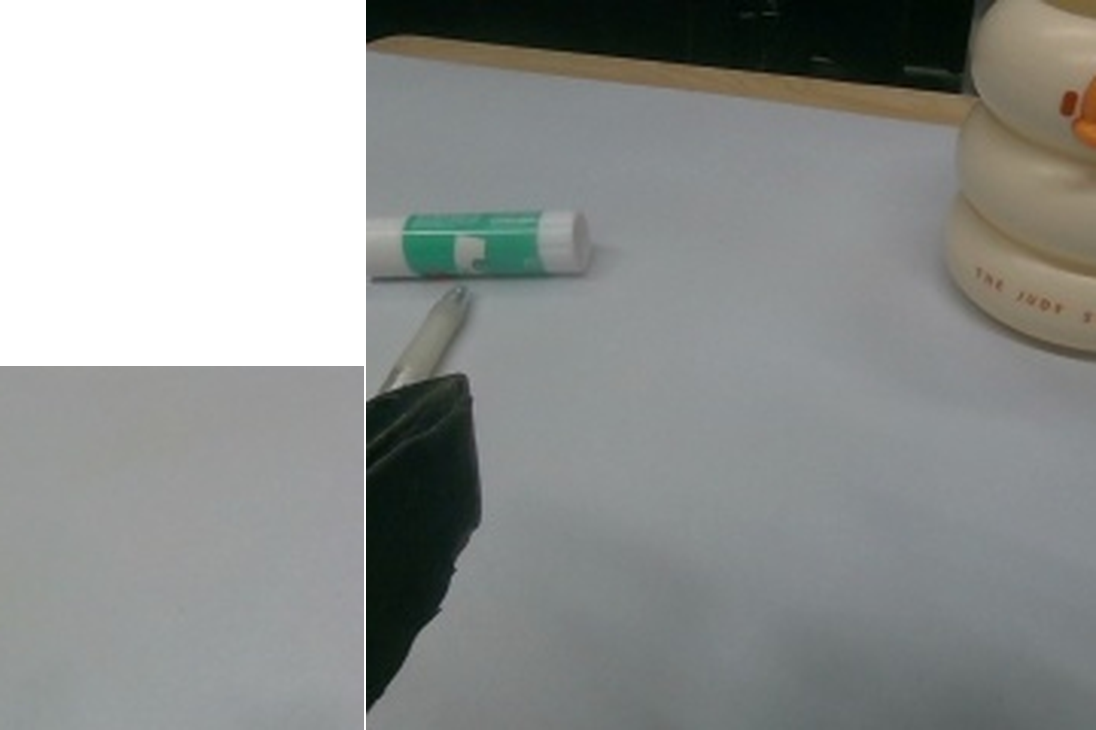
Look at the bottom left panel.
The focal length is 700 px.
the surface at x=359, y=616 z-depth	9.7 inches.
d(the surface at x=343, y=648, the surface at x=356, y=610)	0.7 inches.
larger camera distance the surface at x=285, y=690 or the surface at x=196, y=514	The surface at x=196, y=514.
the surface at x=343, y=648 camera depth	9.2 inches.
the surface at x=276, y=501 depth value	11.2 inches.
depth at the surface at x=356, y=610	9.8 inches.
